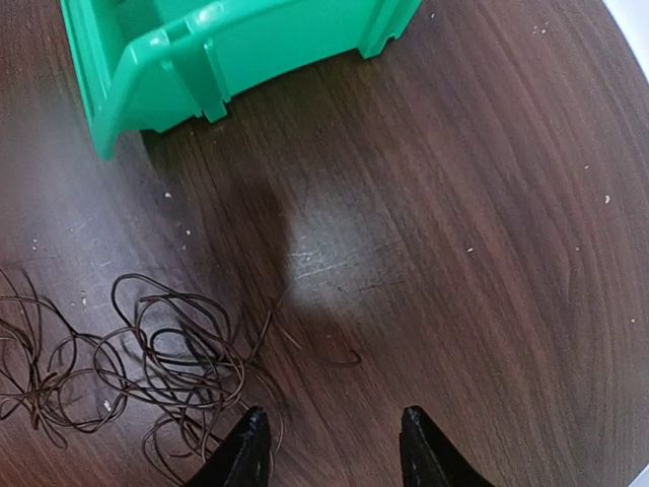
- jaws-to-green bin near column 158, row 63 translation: Left: 2 inches, up: 4 inches and forward: 2 inches.
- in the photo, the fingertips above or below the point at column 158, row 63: Below.
